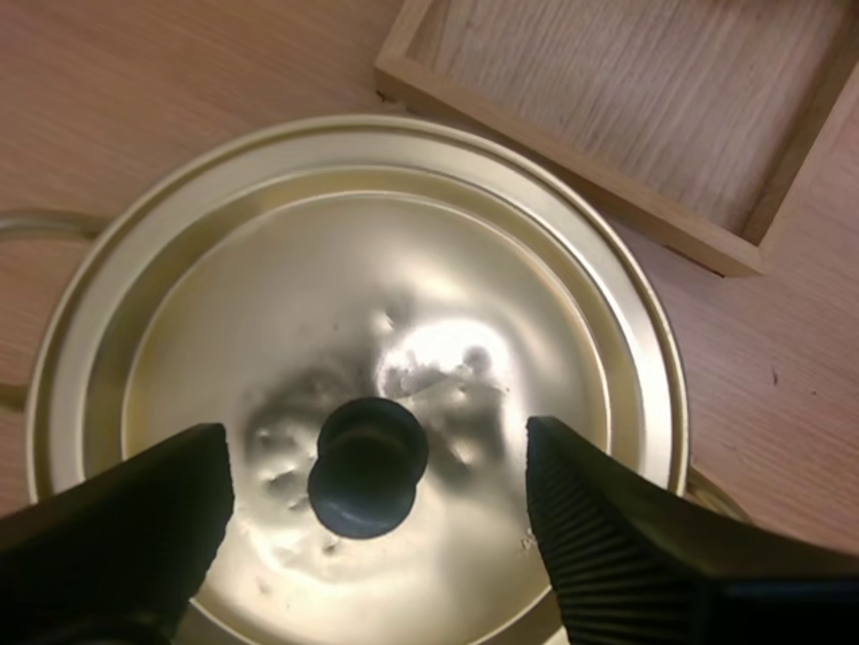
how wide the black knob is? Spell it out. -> Two centimetres
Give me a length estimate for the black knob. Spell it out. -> Three centimetres
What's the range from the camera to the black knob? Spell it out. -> Eleven centimetres
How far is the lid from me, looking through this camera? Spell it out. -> Fourteen centimetres
